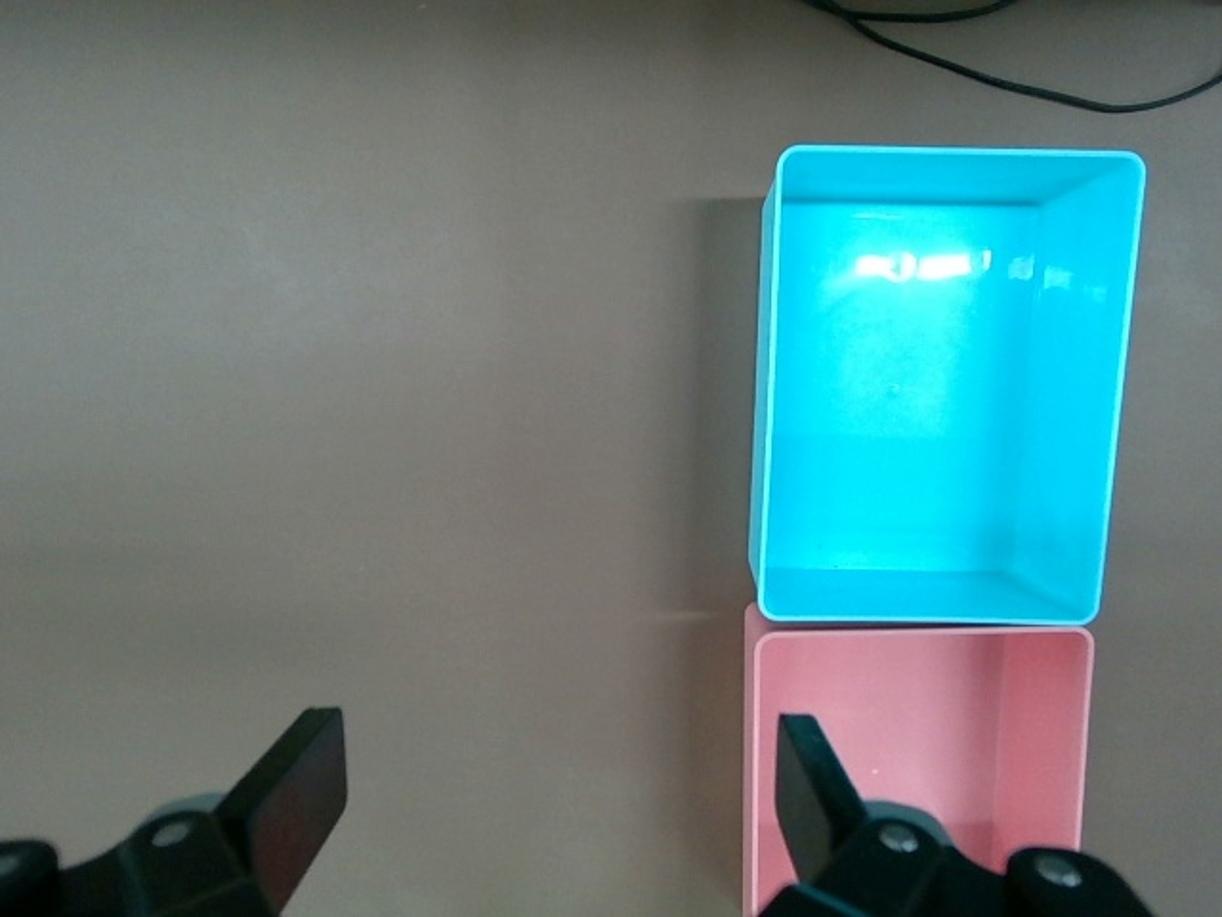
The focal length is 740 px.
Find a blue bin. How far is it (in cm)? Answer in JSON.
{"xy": [948, 287], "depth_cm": 58.8}
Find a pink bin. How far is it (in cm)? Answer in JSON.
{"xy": [957, 725], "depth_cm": 62.9}
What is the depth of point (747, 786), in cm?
62.9
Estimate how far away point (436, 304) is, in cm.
59.3
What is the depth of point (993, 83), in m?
0.567
